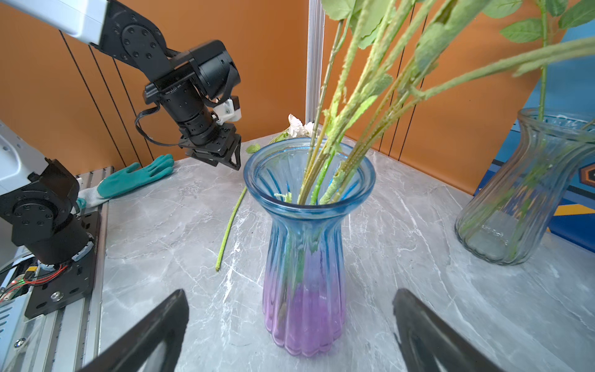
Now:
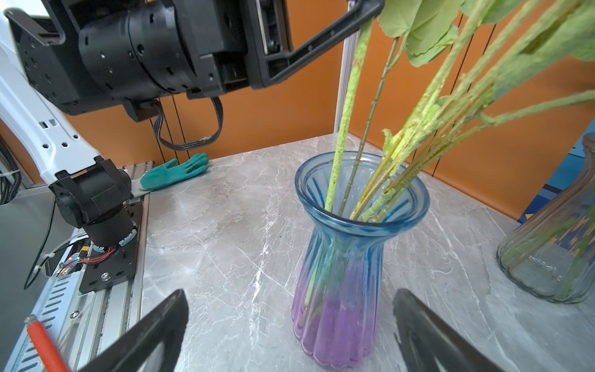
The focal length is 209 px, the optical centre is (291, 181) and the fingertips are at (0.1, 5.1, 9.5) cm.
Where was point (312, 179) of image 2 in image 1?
[266, 169]
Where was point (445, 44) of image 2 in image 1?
[385, 24]
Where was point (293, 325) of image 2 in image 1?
[265, 319]
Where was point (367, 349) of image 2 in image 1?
[337, 332]
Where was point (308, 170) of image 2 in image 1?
[260, 159]
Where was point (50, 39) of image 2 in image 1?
out of view
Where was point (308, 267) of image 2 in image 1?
[271, 258]
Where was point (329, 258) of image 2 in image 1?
[287, 246]
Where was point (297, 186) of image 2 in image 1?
[246, 176]
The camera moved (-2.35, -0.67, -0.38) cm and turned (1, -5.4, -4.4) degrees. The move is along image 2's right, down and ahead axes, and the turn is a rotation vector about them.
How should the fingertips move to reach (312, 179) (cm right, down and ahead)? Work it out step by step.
Same point in image 1: (266, 169)
Lens distortion: small
Without the rotation = (266, 169) rotated by (-1, 5.4, 4.4) degrees = (287, 172)
Disparity in x = 287 − 312 = -25 px
Pixels from centre = 287 − 291 = -4 px
Depth = (focal length × move right − pixels from centre × move ahead) / disparity = (209 × (-2.35) − (-4) × (-0.38)) / (-25) = (-491.15 − 1.52) / (-25) = -492.67 / (-25) = 19.7 cm
Right of the camera = (x − centre x) × depth / focal length = (312 − 291) × 19.7 / 209 = 2.0 cm
Down from the camera = (y − centre y) × depth / focal length = (179 − 181) × 19.7 / 209 = -0.2 cm
Offset = (right, down, depth) − fingertips = (2.0, -0.2, 19.7) − (0.1, 5.1, 9.5) = (1.9, -5.3, 10.2) cm
Between the fingers? no
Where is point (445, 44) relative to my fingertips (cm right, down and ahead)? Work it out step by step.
Same point in image 1: (385, 24)
Lens distortion: small
Without the rotation = (385, 24) rotated by (-1, 5.4, 4.4) degrees = (421, 30)
Disparity in x = 421 − 445 = -24 px
Pixels from centre = 421 − 291 = 130 px
Depth = (focal length × move right − pixels from centre × move ahead) / disparity = (209 × (-2.35) − 130 × (-0.38)) / (-24) = (-491.15 − (-49.4)) / (-24) = -441.75 / (-24) = 18.4 cm
Right of the camera ≈ 13.6 cm
Down from the camera ≈ -11.3 cm
Offset = (right, down, depth) − fingertips = (13.6, -11.3, 18.4) − (0.1, 5.1, 9.5) = (13.5, -16.4, 8.9) cm
Between the fingers? no
